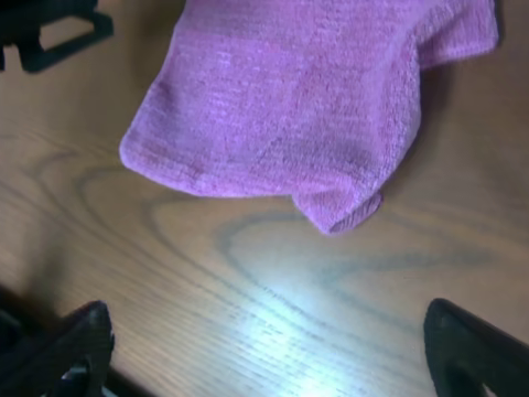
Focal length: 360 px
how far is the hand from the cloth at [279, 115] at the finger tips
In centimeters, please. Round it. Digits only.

22

